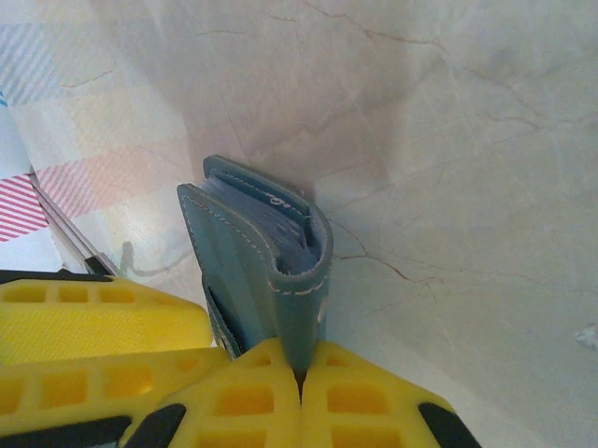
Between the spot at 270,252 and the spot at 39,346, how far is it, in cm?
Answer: 7.5 cm
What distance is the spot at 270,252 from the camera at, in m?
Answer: 0.075 m
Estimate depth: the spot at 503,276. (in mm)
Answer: 70 mm
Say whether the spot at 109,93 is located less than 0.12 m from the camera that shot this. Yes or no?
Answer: no
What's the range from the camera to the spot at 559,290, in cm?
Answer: 6.4 cm
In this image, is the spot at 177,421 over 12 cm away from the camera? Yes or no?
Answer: no
